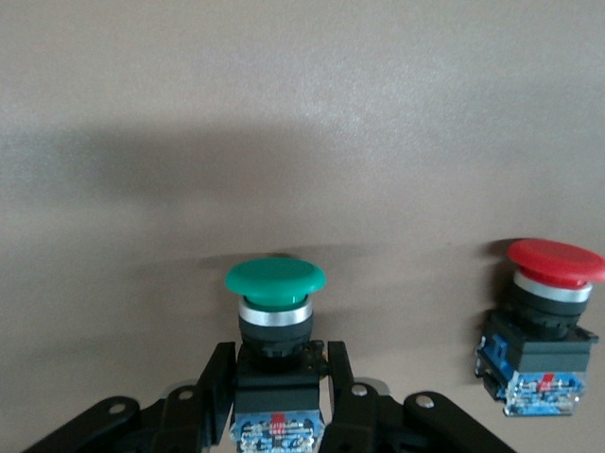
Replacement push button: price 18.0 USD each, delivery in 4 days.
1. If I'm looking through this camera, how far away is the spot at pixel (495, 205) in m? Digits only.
0.166
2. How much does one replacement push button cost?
18.0 USD
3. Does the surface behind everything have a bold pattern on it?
No, it is a plain greyish-beige surface with a slight sheen and some soft shadows.
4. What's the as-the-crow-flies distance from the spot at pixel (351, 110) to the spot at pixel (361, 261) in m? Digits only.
0.066
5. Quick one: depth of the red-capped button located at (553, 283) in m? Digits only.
0.149
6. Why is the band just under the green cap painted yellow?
The band under the green cap isn't yellow; it is a shiny silver colour.
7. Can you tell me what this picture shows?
Two mushroom-shaped push buttons, one green and one red, with black and clear blue bases, are seen against a plain greyish surface, with black gripper fingers around the green one.
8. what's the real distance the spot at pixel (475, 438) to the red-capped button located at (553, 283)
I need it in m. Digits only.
0.087
